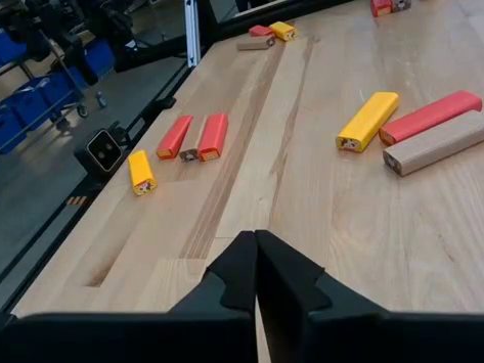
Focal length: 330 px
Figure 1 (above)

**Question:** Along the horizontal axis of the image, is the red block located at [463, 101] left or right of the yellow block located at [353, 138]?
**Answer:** right

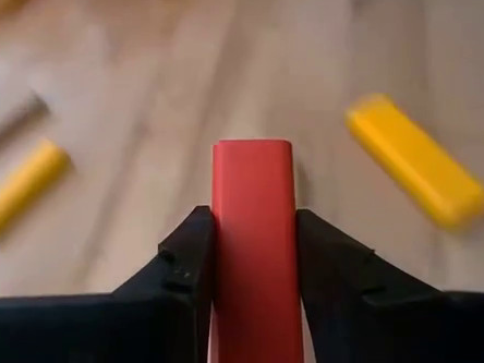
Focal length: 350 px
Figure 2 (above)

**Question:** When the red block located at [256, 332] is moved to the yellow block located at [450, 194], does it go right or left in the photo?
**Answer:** right

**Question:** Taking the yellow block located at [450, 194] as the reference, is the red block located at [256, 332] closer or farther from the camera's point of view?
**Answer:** closer

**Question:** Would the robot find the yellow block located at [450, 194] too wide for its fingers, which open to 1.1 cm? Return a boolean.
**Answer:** True

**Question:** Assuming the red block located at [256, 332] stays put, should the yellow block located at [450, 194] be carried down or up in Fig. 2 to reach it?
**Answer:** down

